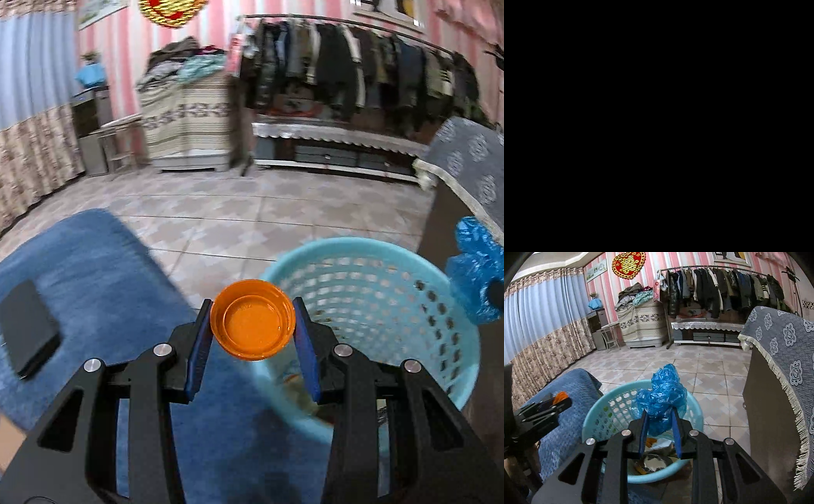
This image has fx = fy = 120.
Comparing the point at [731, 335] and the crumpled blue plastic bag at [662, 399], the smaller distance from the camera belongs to the crumpled blue plastic bag at [662, 399].
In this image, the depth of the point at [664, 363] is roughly 1.5 m.
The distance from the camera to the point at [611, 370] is 1.6 m.
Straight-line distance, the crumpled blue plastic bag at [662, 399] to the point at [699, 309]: 2.1 m.
